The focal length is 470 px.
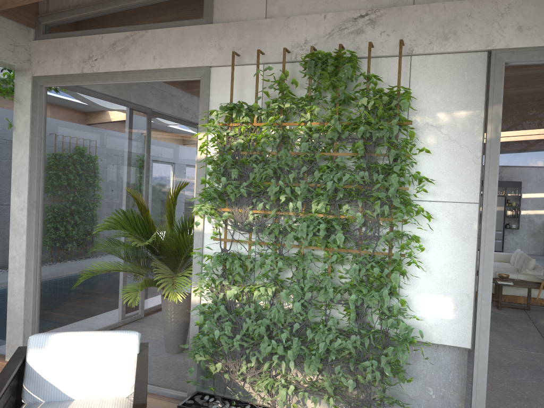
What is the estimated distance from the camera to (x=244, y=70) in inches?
141

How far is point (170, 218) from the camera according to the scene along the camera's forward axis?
12.6 ft

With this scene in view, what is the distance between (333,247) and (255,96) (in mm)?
1224

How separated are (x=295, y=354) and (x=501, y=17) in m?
2.55

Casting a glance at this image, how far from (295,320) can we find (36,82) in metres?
3.18

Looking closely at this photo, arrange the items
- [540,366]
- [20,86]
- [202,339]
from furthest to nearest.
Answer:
[20,86]
[202,339]
[540,366]

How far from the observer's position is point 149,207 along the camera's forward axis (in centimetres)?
392

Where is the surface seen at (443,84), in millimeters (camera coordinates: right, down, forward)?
(1122, -781, 3086)

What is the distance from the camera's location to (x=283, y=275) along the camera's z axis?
348 cm

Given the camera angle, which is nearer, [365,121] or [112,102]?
[365,121]

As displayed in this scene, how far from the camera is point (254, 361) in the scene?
3334mm

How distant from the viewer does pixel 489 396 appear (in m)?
3.02

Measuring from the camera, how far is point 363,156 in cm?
313

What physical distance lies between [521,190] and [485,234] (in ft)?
1.14

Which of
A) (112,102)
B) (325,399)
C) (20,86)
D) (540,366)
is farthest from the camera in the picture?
(20,86)

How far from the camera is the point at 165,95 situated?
3.86 metres

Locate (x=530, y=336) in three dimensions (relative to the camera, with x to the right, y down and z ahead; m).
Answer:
(1.61, 0.82, 2.93)

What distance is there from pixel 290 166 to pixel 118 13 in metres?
2.11

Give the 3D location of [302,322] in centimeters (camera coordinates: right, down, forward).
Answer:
(21, 83, 330)

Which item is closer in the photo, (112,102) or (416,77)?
(416,77)

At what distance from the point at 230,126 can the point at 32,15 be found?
232 cm

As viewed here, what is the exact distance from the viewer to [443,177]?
3087mm
